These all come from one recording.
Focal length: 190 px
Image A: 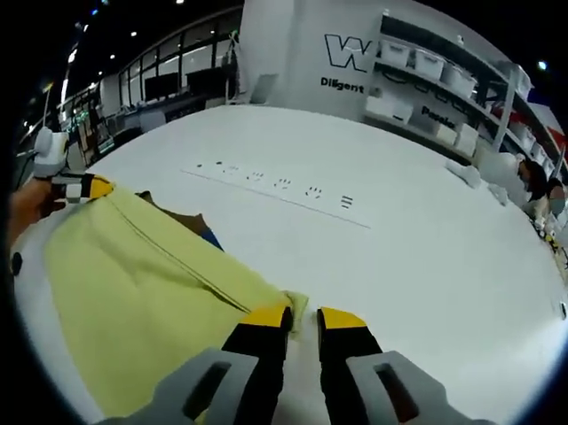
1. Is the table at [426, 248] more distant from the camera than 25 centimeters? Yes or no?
no
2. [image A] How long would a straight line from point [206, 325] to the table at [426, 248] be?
~22.7 centimeters
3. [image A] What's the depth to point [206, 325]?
~10.2 centimeters
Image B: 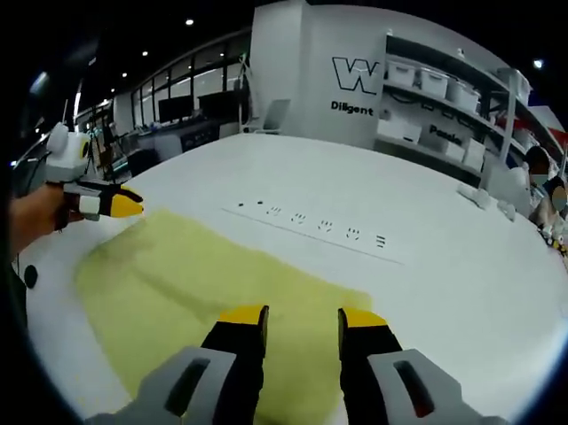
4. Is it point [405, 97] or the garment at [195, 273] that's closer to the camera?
the garment at [195, 273]
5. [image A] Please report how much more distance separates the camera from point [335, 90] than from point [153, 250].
~170.0 centimeters
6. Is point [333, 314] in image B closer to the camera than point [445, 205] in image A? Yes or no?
yes
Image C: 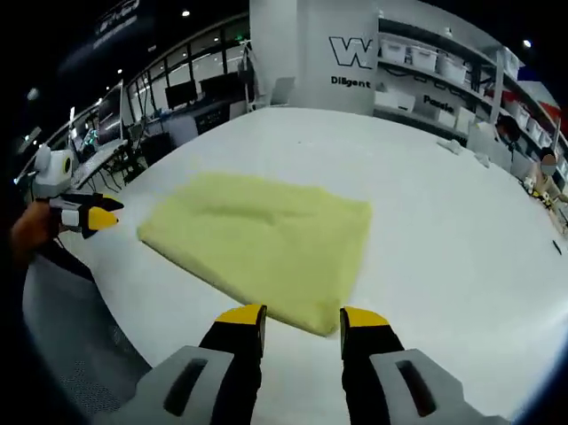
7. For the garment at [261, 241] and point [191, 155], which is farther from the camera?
point [191, 155]
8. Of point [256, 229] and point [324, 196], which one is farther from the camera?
point [324, 196]
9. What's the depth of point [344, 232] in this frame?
~25.3 centimeters
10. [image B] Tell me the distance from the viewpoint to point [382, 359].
~5.2 centimeters
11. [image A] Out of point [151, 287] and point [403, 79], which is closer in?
point [151, 287]
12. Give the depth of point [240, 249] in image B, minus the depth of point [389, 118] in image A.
-113.8 centimeters
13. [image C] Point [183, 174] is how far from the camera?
~41.5 centimeters
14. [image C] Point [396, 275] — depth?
~20.4 centimeters
